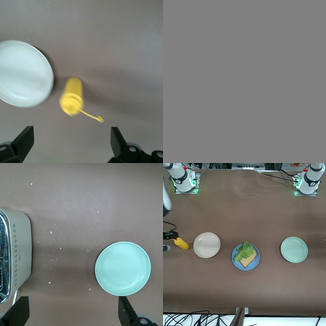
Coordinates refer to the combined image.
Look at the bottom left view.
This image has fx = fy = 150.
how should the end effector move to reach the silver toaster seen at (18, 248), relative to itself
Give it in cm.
16.7 cm left, 2.4 cm up, 24.5 cm forward
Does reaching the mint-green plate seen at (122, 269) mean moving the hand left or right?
Right
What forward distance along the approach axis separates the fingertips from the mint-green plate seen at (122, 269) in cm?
Roughly 38.4 cm
